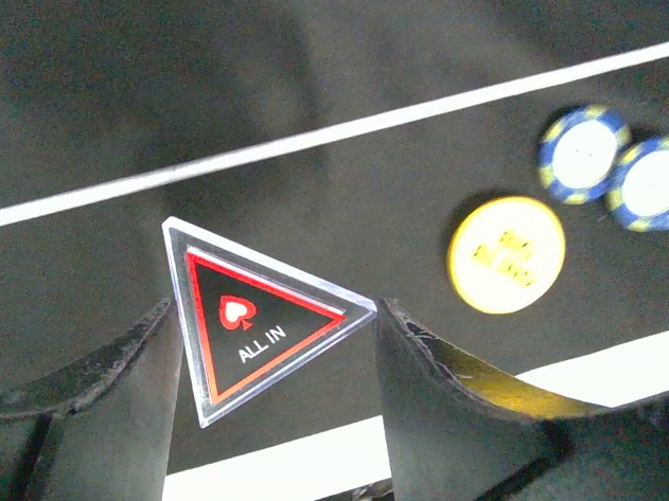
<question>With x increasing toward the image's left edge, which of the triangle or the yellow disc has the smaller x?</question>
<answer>the yellow disc</answer>
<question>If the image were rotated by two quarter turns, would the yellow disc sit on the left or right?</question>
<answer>left</answer>
